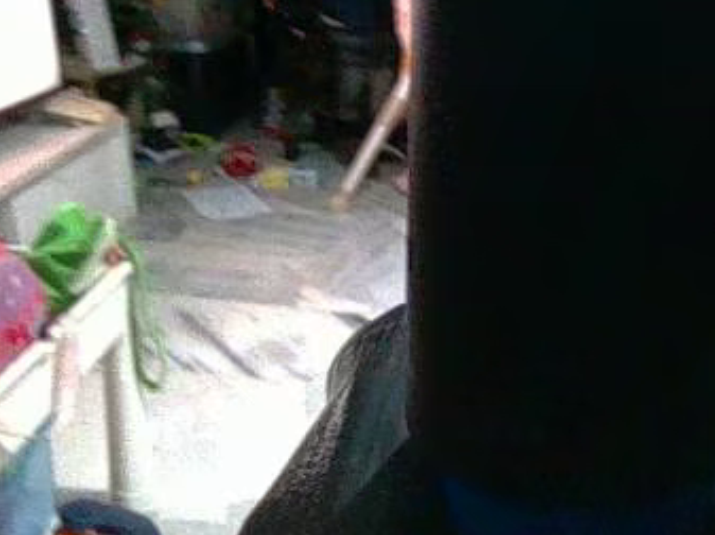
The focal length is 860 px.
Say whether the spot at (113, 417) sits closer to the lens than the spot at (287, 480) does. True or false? false
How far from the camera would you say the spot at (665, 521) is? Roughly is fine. 0.06 m
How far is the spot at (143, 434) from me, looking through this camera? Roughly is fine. 1.25 m
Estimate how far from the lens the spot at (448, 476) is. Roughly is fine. 0.06 m
